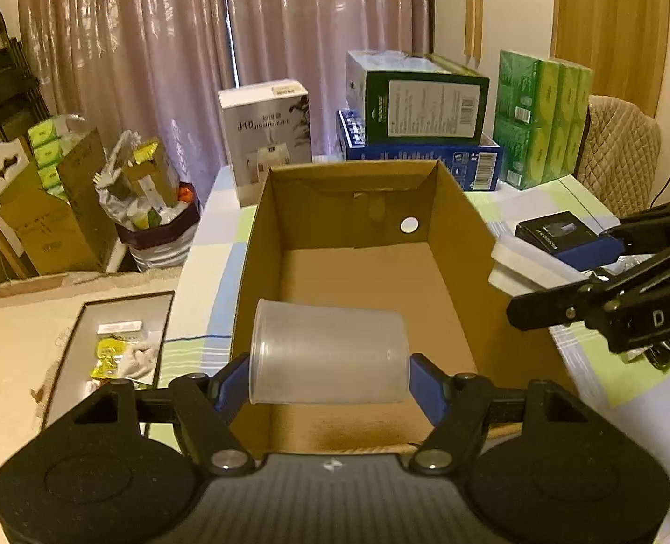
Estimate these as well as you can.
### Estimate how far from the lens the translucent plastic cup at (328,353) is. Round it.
~14 cm

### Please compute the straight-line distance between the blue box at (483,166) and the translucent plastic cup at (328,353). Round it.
~54 cm

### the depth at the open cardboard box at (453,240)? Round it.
~38 cm

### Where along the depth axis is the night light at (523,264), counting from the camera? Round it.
~16 cm

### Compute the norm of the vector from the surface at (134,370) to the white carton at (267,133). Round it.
~53 cm

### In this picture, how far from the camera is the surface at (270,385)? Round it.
~13 cm

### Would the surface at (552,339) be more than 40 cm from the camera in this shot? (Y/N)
N

